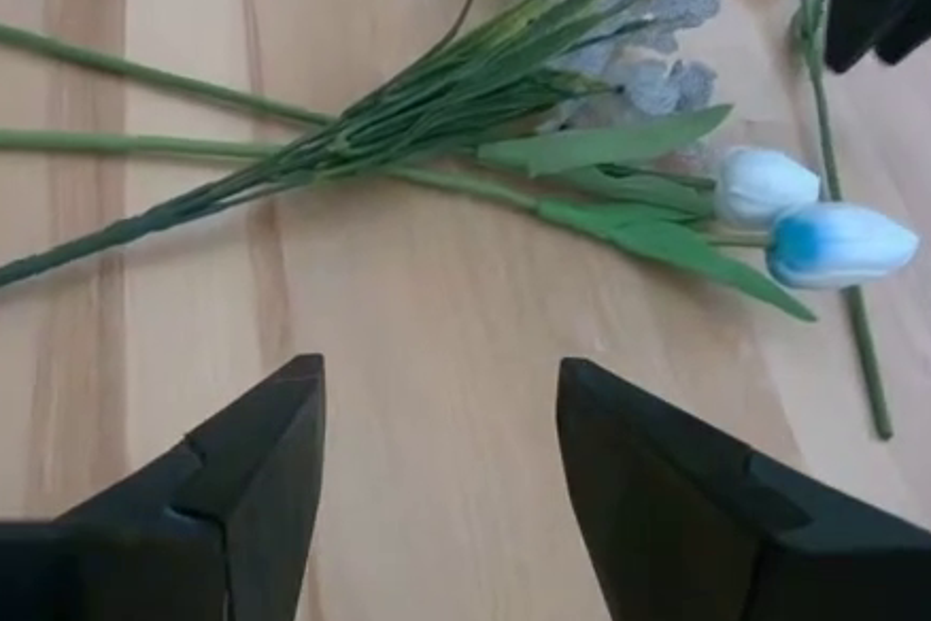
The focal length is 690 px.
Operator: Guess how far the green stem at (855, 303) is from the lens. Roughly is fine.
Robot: 30 centimeters
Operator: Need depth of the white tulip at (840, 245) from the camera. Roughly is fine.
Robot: 24 centimeters
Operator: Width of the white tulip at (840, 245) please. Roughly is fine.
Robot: 3 centimeters
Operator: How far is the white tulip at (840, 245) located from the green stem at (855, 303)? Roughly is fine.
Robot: 8 centimeters
